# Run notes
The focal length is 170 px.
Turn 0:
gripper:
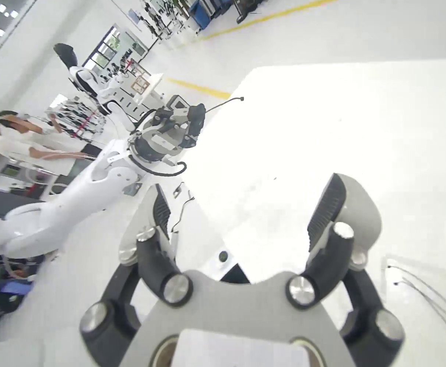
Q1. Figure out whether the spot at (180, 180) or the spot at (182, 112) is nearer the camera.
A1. spot at (182, 112)

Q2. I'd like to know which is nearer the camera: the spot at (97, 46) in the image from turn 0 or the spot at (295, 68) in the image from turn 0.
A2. spot at (295, 68) in the image from turn 0

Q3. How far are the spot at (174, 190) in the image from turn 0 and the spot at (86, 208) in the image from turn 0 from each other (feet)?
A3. 5.4

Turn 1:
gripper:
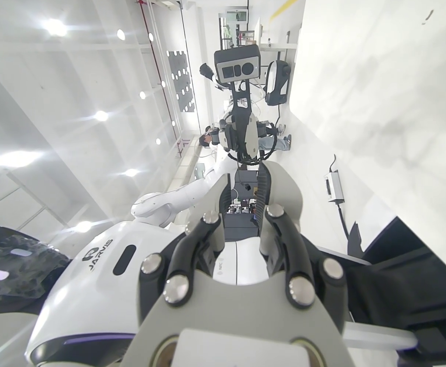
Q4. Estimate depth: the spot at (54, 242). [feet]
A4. 14.0

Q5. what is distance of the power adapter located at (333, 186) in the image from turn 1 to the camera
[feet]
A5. 4.4

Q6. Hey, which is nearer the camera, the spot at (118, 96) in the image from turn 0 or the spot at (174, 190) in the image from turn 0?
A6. spot at (174, 190) in the image from turn 0

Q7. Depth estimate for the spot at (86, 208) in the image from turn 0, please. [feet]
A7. 1.3

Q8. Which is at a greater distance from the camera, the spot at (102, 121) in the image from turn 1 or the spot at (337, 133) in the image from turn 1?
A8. spot at (102, 121) in the image from turn 1

